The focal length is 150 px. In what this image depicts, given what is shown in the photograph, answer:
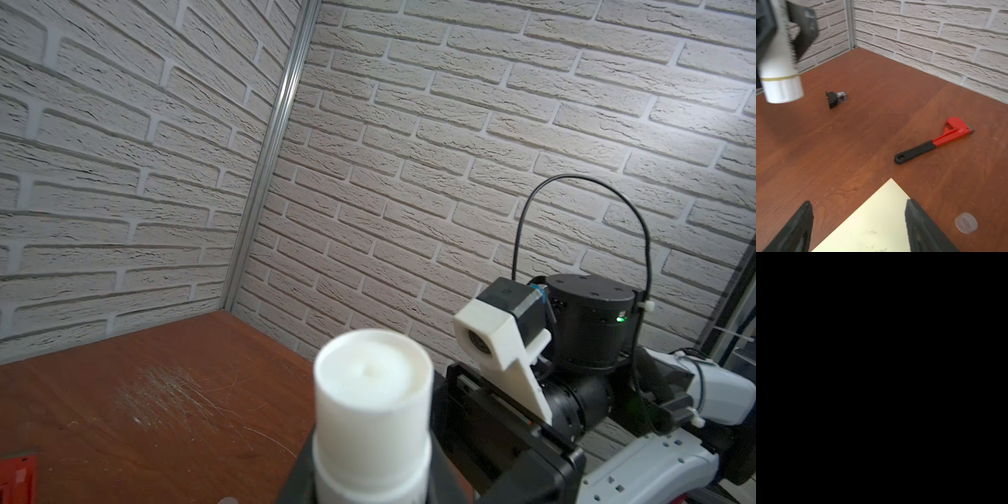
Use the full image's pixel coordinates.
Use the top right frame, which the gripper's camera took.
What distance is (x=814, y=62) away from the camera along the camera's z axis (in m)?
0.745

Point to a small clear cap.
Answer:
(966,222)

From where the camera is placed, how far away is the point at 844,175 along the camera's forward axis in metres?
0.346

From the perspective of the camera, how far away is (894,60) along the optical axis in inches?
28.07

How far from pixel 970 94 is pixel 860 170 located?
442mm

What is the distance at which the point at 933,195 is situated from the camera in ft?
1.087

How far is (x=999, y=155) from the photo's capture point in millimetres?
404

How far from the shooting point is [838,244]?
26.1cm

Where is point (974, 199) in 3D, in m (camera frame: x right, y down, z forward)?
(0.179, 0.138, 0.333)

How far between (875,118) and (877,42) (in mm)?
483

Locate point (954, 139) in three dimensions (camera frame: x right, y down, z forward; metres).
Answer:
(0.181, 0.031, 0.418)

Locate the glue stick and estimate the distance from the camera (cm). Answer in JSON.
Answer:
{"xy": [780, 81], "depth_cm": 8.8}

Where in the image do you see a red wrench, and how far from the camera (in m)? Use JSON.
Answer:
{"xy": [935, 141], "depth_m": 0.407}

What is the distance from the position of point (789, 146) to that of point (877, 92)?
33.6 centimetres

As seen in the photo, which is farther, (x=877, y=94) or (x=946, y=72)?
(x=946, y=72)

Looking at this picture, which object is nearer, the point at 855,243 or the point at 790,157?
the point at 855,243

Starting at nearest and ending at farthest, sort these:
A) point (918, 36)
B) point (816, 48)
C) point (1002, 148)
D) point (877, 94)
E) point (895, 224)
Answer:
point (895, 224), point (1002, 148), point (877, 94), point (918, 36), point (816, 48)

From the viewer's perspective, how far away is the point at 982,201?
13.08 inches

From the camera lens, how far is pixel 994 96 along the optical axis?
1.869ft

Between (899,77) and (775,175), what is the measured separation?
0.526 metres
